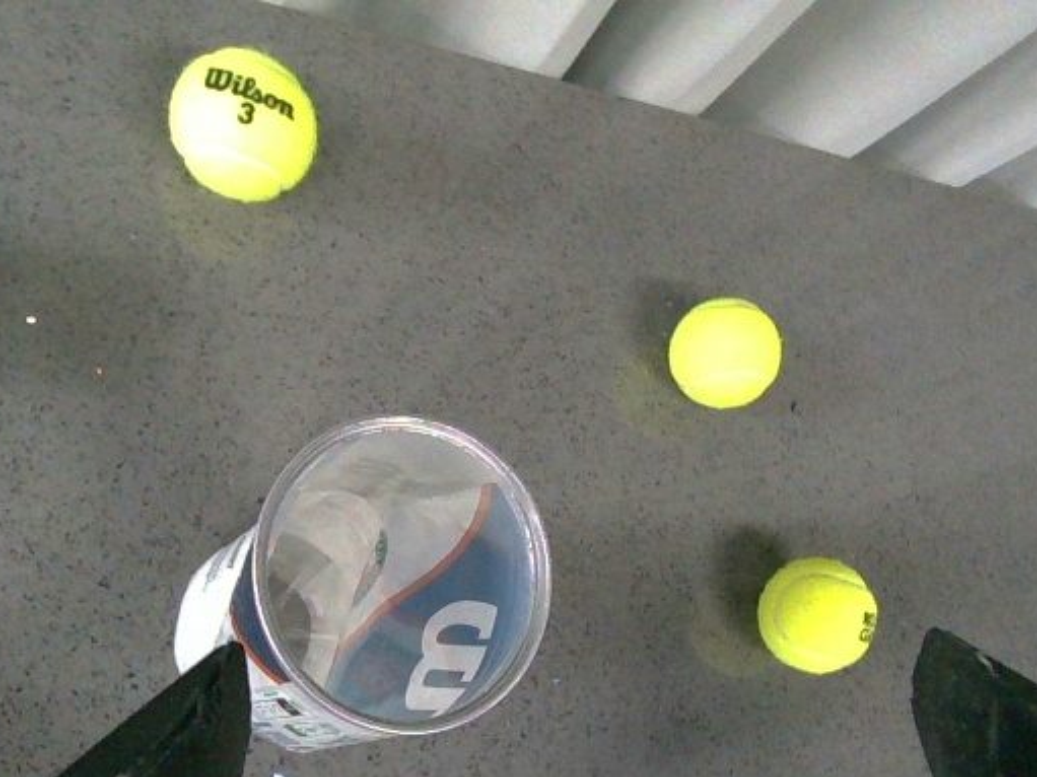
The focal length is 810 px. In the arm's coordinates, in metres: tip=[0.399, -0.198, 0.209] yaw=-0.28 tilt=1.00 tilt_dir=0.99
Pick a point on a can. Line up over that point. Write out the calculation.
Can: at (382, 597)
Spot straight below the gripper: (342, 743)
Offset right in the picture: about 0.009 m
Offset up in the picture: about 0.037 m
Picture right, in the arm's axes = (cos(yaw), sin(yaw)) = (cos(-0.28), sin(-0.28)) = (0.961, -0.276)
Picture up, in the arm's axes = (-sin(yaw), cos(yaw)) = (0.276, 0.961)
Move = offset right * picture right + offset up * picture up = 0.009 * (0.961, -0.276) + 0.037 * (0.276, 0.961) = (0.019, 0.033) m
Goal = tip + move = (0.399, -0.198) + (0.019, 0.033) = (0.418, -0.165) m
Distance to move = sqrt(0.019^2 + 0.033^2) = 0.038 m
Lined up to begin with (within 0.02 m)? 0.038 >= 0.02, so no
